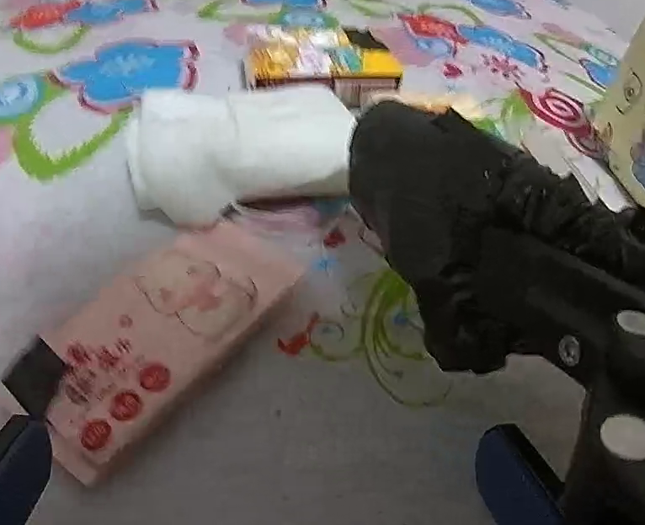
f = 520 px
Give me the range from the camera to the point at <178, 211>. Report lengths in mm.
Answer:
Depth: 169 millimeters.
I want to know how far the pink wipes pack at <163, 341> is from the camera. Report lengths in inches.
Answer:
The pink wipes pack at <163, 341> sits about 5.3 inches away.
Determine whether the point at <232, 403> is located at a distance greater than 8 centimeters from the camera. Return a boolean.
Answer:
true
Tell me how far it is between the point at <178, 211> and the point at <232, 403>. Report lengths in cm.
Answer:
Just about 7.0 centimeters.
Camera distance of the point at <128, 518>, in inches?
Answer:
Estimated at 4.1 inches.
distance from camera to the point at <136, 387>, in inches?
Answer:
It's about 4.8 inches away.
